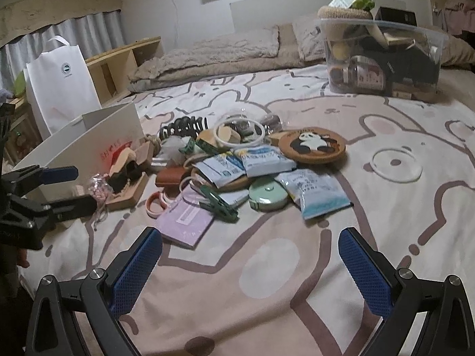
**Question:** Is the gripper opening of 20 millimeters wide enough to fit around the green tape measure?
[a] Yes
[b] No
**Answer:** b

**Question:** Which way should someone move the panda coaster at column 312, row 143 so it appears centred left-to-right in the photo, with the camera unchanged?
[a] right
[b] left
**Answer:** b

